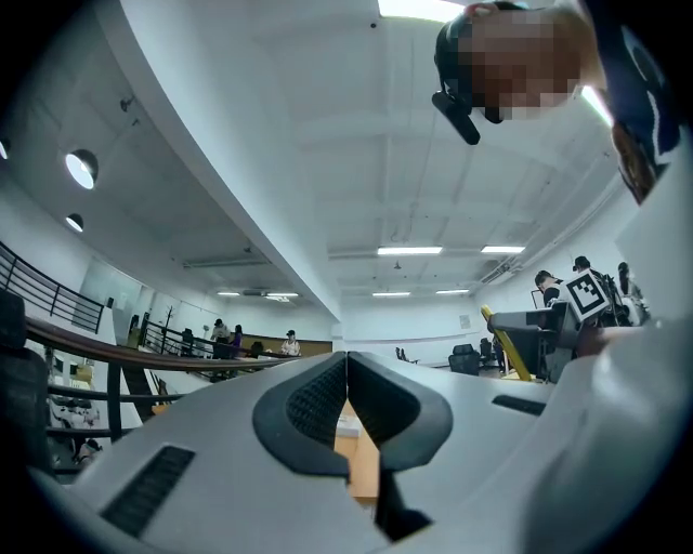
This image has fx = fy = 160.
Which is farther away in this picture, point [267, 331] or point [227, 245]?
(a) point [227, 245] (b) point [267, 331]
(b) point [267, 331]
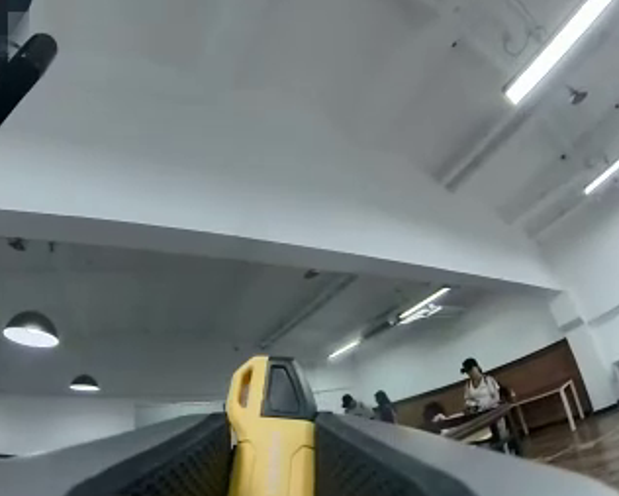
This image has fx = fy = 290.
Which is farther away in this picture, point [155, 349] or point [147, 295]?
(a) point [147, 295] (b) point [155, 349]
(b) point [155, 349]
